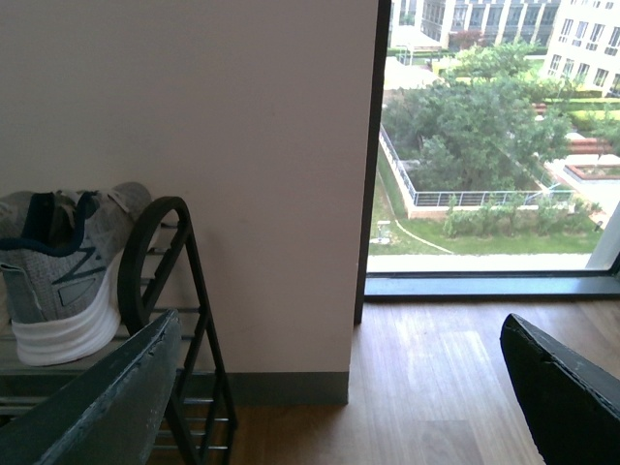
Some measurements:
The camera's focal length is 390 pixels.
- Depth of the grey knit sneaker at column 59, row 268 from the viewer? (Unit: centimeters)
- roughly 32.8cm
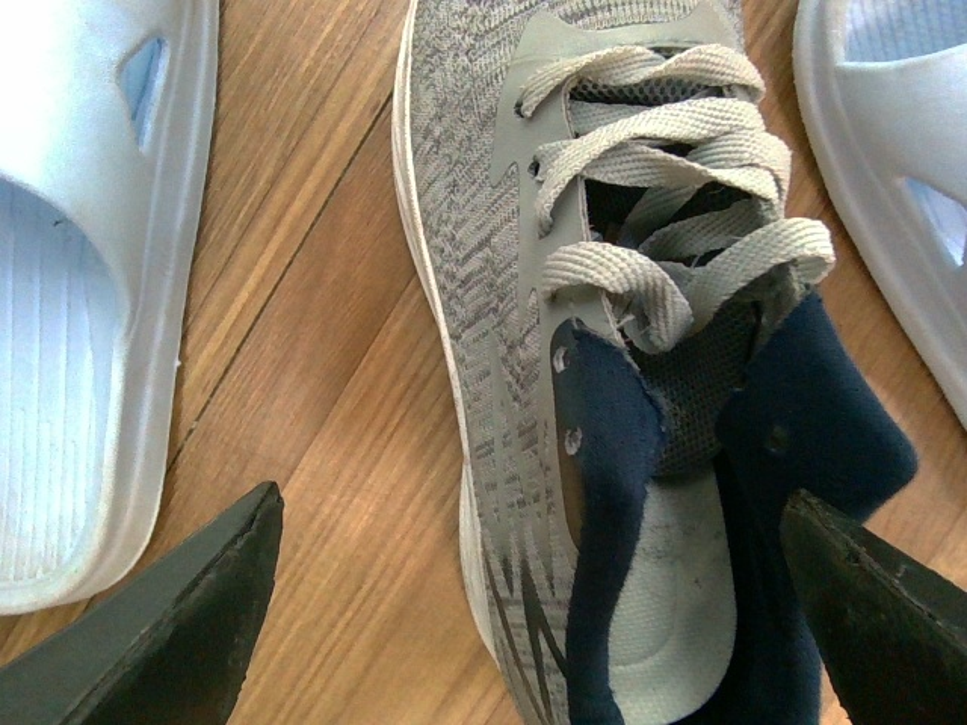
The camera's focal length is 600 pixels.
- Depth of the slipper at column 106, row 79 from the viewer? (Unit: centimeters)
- roughly 14.8cm
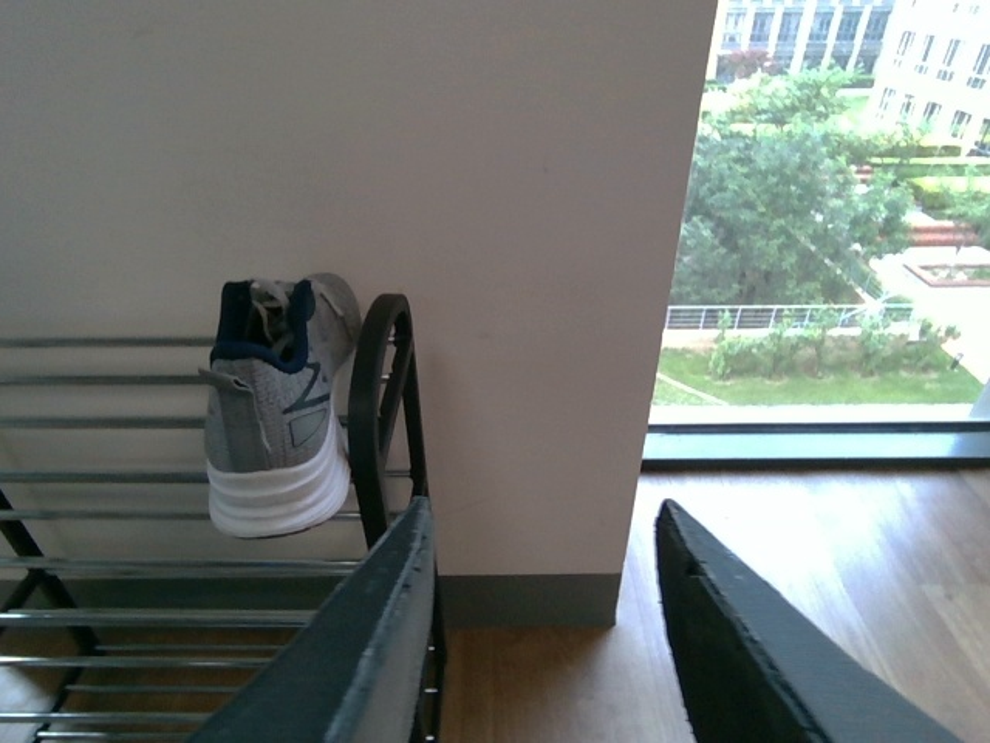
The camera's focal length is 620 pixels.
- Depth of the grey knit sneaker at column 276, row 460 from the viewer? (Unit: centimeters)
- roughly 32.4cm
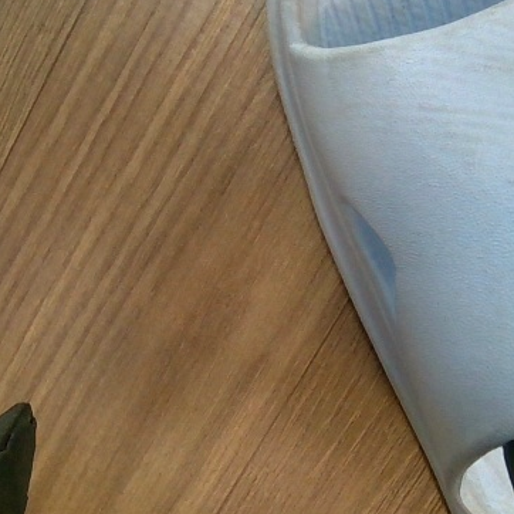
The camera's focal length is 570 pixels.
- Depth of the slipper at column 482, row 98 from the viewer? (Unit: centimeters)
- roughly 9.9cm
